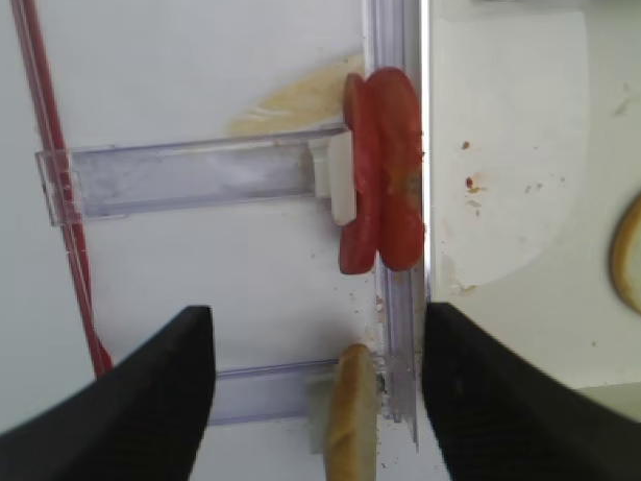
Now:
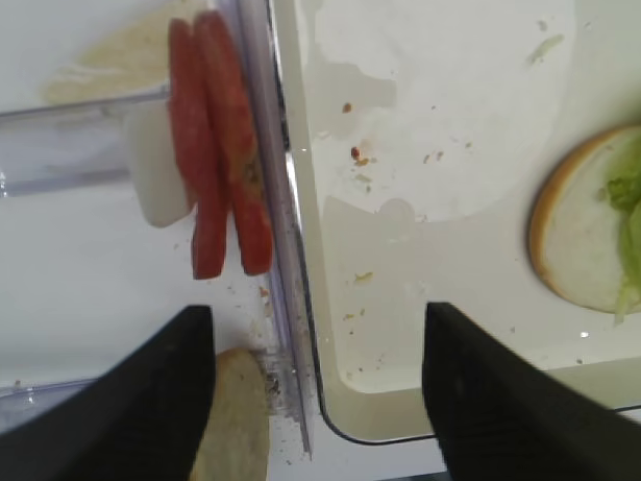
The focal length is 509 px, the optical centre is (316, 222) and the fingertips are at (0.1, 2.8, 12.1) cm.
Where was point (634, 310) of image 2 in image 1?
out of view
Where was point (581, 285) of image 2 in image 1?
out of view
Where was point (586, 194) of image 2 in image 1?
out of view
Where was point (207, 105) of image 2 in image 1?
[379, 134]
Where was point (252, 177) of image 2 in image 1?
[414, 189]
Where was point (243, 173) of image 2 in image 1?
[407, 185]
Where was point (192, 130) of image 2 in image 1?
[368, 152]
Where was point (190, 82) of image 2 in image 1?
[370, 116]
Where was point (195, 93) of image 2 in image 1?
[373, 124]
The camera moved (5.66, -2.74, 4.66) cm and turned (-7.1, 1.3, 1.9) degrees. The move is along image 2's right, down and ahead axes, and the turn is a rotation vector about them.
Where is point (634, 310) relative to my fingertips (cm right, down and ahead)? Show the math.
Match in image 1: out of view, so can't triangulate
Depth by eye: about 24.5 cm
Right of the camera: about 15.1 cm
Down from the camera: about 4.2 cm
From the fingertips = (right, down, depth) - fingertips = (15.1, 4.2, 24.5) - (0.1, 2.8, 12.1) = (15.0, 1.4, 12.4) cm
If I closed now, would that point be between the fingertips? no
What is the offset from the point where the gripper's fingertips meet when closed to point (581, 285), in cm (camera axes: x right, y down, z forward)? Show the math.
Match in image 1: out of view, so can't triangulate
Depth by eye: about 23.7 cm
Right of the camera = (x - centre x) * depth / focal length = (581 - 316) * 23.7 / 509 = 12.3 cm
Down from the camera = (y - centre y) * depth / focal length = (285 - 222) * 23.7 / 509 = 2.9 cm
From the fingertips = (right, down, depth) - fingertips = (12.3, 2.9, 23.7) - (0.1, 2.8, 12.1) = (12.2, 0.1, 11.6) cm
If I closed now, would that point be between the fingertips? no
